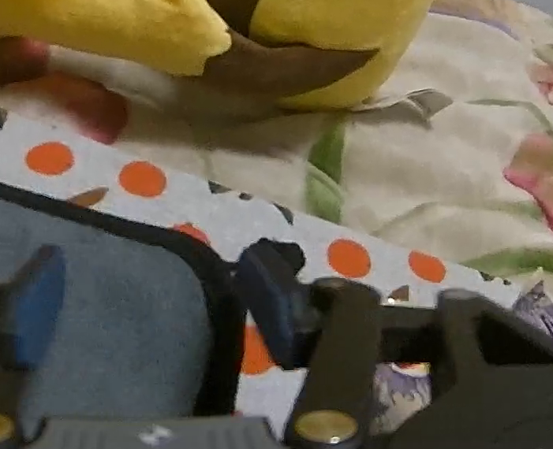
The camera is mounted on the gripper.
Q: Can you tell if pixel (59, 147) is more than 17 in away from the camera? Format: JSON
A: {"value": false}
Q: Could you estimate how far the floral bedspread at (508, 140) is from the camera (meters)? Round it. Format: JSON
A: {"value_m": 0.43}
